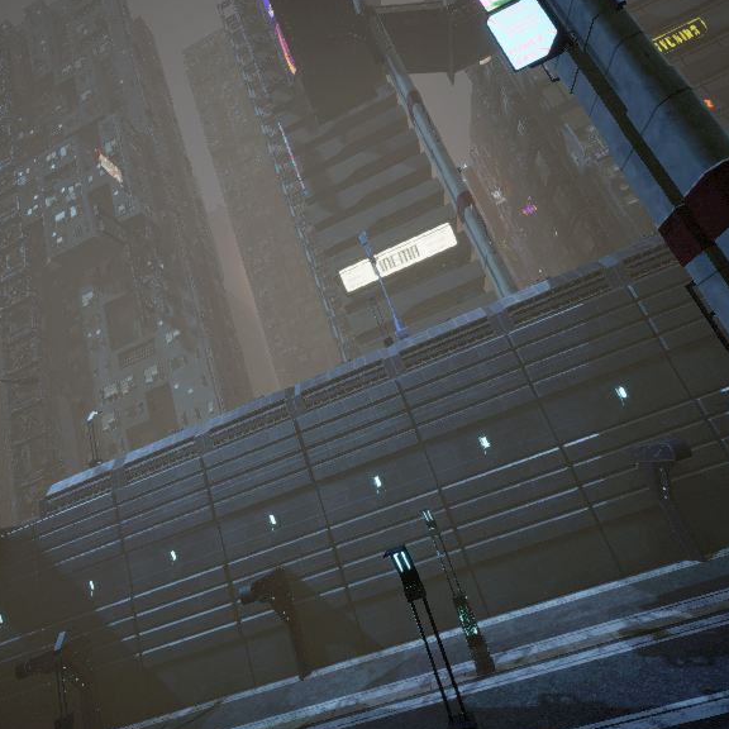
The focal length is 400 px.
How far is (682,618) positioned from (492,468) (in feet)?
27.8

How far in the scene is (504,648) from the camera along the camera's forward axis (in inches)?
580

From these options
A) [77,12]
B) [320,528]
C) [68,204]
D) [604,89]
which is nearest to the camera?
[604,89]

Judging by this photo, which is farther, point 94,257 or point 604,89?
point 94,257

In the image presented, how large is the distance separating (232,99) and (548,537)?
303 ft

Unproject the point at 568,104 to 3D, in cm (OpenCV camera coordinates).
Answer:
(1720, -2186, 3536)

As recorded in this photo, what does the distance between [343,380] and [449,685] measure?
1411 cm

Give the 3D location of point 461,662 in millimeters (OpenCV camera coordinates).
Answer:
(3600, 11121, 14781)

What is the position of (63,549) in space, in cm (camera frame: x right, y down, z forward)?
(-1780, 1100, 2319)

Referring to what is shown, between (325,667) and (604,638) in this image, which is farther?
(325,667)

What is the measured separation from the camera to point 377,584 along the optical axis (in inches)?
754

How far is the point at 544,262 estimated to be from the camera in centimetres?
4934

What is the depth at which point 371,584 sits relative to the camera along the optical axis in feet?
63.1

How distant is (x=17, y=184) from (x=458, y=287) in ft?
179

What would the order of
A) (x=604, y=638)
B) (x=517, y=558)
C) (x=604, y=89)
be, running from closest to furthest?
(x=604, y=89) < (x=604, y=638) < (x=517, y=558)

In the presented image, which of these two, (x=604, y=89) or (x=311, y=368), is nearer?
(x=604, y=89)

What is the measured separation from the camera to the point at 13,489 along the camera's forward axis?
138 feet

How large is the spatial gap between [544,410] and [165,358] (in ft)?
121

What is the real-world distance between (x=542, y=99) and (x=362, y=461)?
35449mm

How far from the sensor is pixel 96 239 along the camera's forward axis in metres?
44.5

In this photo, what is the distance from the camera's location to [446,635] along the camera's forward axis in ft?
57.9

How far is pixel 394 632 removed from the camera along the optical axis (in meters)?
18.7

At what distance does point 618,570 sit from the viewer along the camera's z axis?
17.5m
